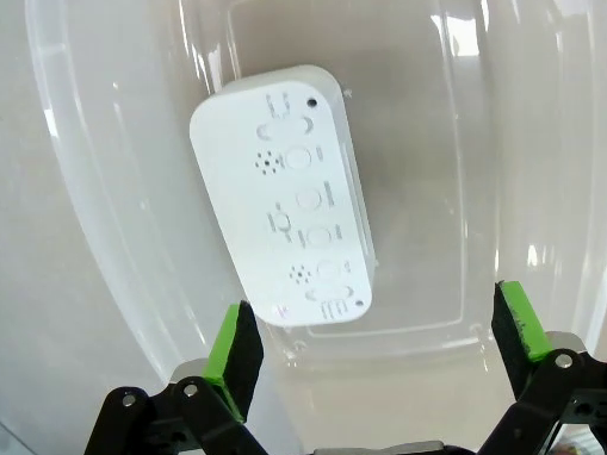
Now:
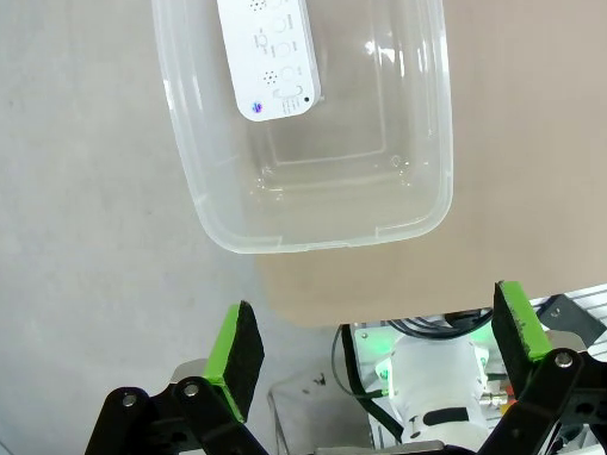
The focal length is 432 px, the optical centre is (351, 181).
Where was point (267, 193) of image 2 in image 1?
[300, 368]
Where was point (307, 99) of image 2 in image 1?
[360, 303]
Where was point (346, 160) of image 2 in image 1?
[406, 332]
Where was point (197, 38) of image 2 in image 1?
[172, 211]
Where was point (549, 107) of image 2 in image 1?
out of view
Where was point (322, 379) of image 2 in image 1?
hidden
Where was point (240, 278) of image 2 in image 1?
hidden
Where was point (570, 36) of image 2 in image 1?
out of view
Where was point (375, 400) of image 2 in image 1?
out of view
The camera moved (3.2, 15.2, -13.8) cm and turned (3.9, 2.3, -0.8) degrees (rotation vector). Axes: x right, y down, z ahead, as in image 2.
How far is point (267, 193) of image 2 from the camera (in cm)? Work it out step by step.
Same point in image 1: (300, 368)
Lens distortion: too large to triangulate
Estimated depth ≈ 43.6 cm
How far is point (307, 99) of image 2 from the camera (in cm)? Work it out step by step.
Same point in image 1: (360, 303)
Lens distortion: small
Without the rotation = (360, 303) rotated by (-3.9, -2.3, 0.8) degrees = (341, 335)
Disparity in y = 335 - 99 = 236 px
Pixels from centre = 335 - 181 = 154 px
Depth = (focal length × move down - pixels from centre × move ahead) / disparity = (432 × 15.2 - 154 × (-13.8)) / 236 = (6566.4 - (-2125.2)) / 236 = 8691.6 / 236 = 36.8 cm
